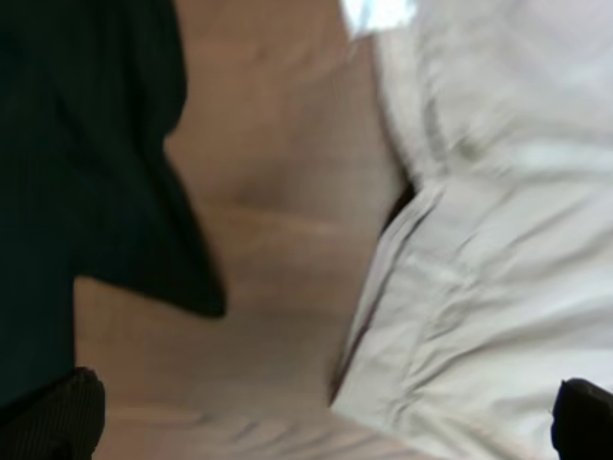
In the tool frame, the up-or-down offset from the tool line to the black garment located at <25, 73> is 2.7 centimeters up.
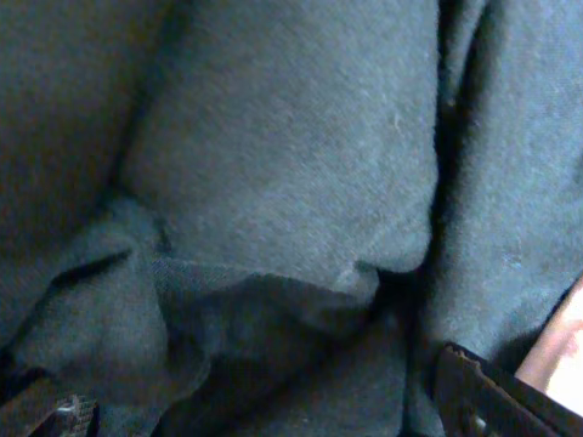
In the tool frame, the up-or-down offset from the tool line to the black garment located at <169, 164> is 5.1 centimeters up.
